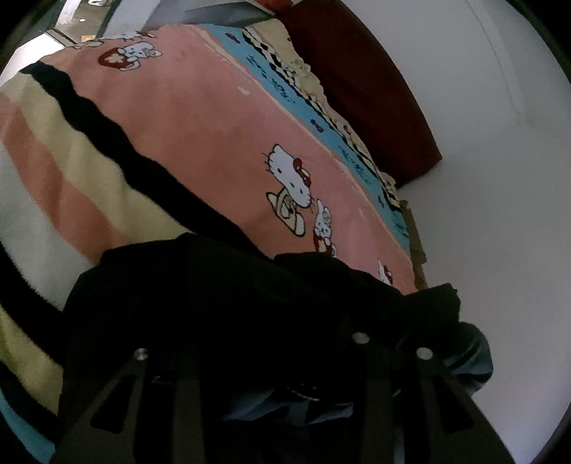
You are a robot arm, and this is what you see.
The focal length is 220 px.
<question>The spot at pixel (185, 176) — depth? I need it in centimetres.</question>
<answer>22.0 cm</answer>
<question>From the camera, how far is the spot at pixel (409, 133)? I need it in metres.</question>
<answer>1.165 m</answer>
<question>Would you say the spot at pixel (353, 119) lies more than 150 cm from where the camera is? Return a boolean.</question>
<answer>false</answer>
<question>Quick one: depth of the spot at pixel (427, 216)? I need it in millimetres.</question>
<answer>1232 mm</answer>
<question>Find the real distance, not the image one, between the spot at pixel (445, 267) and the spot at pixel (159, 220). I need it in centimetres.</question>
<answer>129.0 cm</answer>
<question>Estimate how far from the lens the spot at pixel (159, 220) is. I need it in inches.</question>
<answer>7.0 in</answer>
